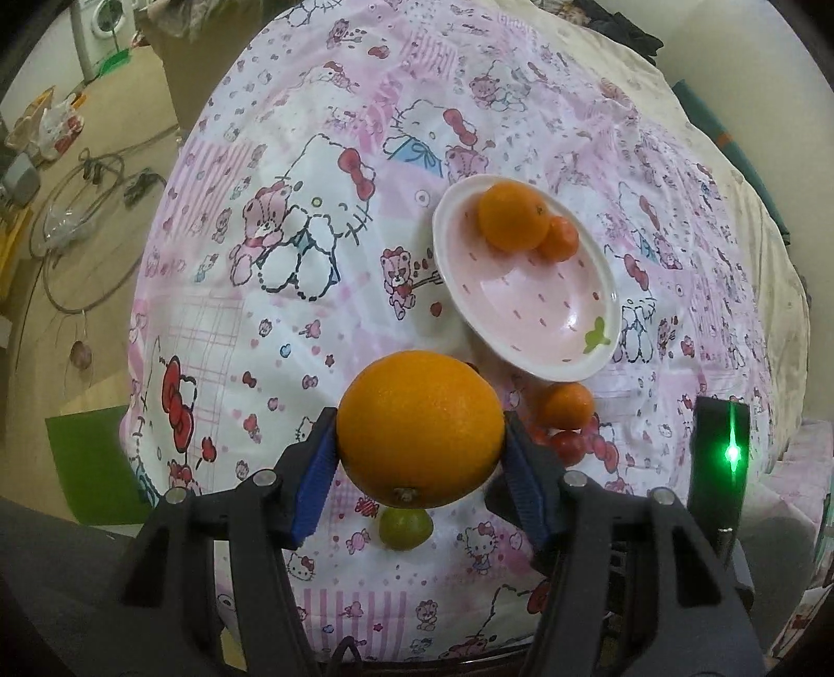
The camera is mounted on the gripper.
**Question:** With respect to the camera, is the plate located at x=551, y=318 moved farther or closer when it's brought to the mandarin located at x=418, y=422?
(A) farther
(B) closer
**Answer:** (B)

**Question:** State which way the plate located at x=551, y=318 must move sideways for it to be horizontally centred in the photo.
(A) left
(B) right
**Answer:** (A)

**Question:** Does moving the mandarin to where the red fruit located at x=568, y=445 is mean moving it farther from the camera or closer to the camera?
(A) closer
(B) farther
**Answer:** (B)

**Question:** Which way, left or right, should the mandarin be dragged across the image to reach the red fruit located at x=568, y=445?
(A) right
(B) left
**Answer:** (A)

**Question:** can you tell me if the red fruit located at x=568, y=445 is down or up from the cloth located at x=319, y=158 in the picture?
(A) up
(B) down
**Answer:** (B)

